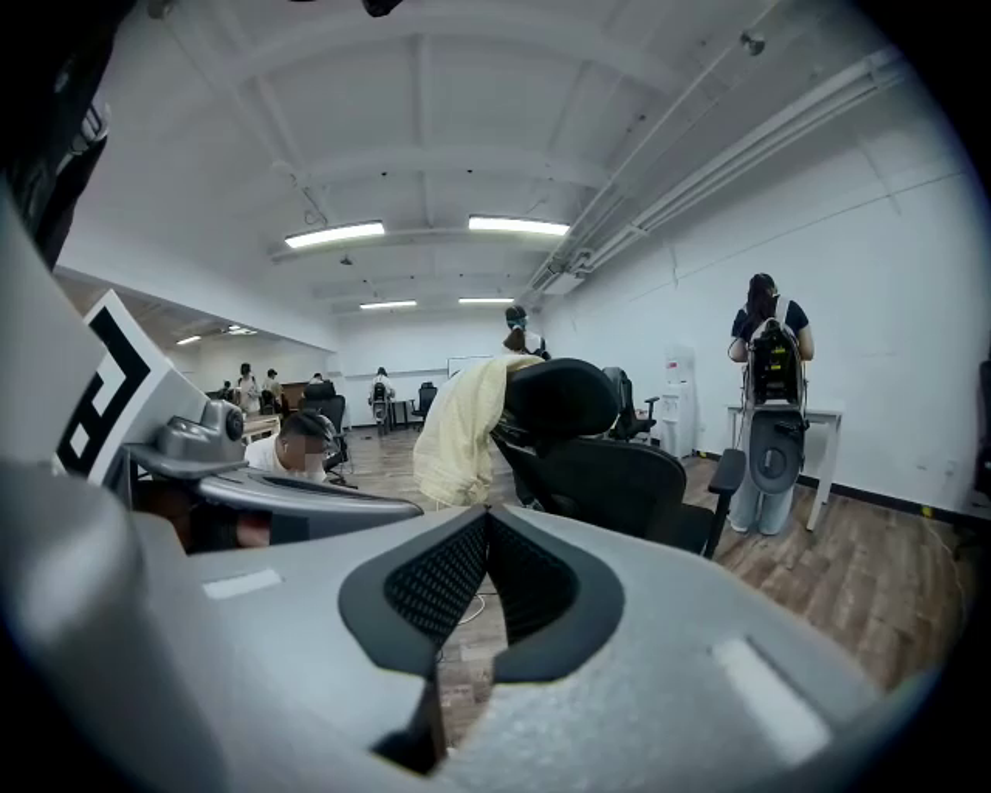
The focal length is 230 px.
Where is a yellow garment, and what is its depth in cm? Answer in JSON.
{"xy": [452, 460], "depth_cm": 25.5}
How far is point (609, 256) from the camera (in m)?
2.90
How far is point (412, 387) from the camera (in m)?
5.08
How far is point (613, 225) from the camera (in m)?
2.71
